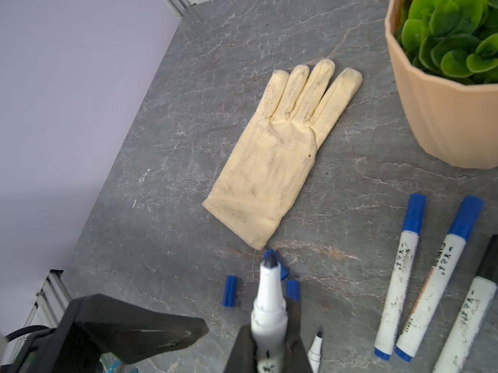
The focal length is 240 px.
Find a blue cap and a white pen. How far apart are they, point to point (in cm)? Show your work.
Blue cap: at (472, 203), depth ~ 19.5 cm
White pen: at (442, 270), depth ~ 19.2 cm
Difference across the image ~ 5.8 cm
Depth difference = 19.5 - 19.2 = 0.3 cm
Total distance = sqrt(difference across the image**2 + depth difference**2) = sqrt(5.8**2 + 0.3**2) = 5.8 cm
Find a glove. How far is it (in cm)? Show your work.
Position in the image: (265, 171)
Edges: (231, 229), (327, 59)
Size in the image = sqrt((327 - 231)**2 + (229 - 59)**2) = 195 px
Physical size ~ 24.5 cm
Distance from the camera = focal length * physical size / size in the image = 240 * 24.5 / 195 = 30.2 cm
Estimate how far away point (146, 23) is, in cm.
58.7
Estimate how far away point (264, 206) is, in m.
0.30
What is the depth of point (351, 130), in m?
0.28
